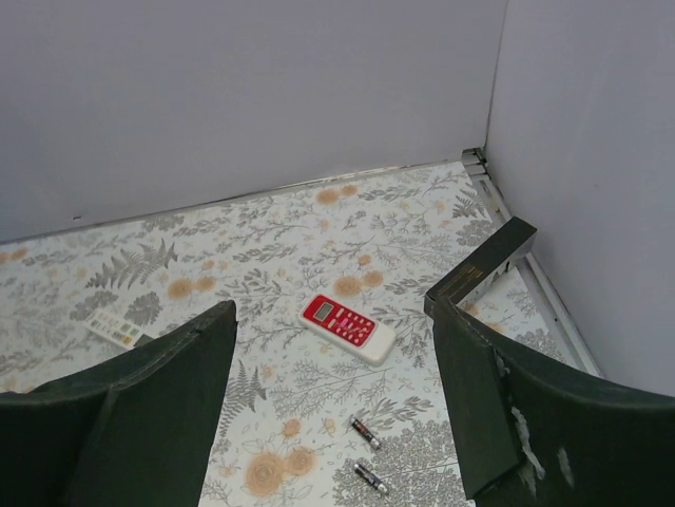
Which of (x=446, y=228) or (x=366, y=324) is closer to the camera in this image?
(x=366, y=324)

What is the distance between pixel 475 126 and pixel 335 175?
266mm

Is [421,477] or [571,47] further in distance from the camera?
[571,47]

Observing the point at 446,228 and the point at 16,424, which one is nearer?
the point at 16,424

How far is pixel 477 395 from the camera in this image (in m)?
0.103

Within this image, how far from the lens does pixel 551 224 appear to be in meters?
0.574

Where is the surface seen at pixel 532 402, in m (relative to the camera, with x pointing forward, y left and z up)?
(0.074, -0.035, -0.026)

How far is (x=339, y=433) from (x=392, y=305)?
0.608ft

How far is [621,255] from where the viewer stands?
17.31 inches

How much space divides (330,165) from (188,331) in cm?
68.4

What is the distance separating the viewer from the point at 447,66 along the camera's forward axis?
652mm

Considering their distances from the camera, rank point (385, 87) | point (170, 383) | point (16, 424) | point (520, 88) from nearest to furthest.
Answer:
point (16, 424) → point (170, 383) → point (520, 88) → point (385, 87)

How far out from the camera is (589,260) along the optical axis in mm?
499

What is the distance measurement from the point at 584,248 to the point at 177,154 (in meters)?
0.636

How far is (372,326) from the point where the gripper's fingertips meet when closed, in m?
0.399

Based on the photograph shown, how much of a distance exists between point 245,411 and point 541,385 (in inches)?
19.10

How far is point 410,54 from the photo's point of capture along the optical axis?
633mm

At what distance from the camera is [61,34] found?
1.808 feet

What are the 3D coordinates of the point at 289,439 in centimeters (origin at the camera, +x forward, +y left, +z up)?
(47.7, 5.6, -21.0)

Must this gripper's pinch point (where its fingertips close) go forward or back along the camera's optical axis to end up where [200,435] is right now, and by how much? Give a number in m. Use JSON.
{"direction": "back", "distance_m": 0.038}

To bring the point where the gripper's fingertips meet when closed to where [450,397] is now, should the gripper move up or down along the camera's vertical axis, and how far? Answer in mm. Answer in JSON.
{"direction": "down", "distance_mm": 24}

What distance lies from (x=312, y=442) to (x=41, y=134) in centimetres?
62.7

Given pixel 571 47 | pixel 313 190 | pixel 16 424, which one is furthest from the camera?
pixel 313 190

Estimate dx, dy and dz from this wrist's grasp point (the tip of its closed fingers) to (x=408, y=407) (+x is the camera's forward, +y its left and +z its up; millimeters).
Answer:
(335, -84, -155)

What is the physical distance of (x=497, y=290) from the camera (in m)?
0.570

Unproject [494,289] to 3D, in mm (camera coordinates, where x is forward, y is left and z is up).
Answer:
(571, -216, -44)

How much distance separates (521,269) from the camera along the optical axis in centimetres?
59.6
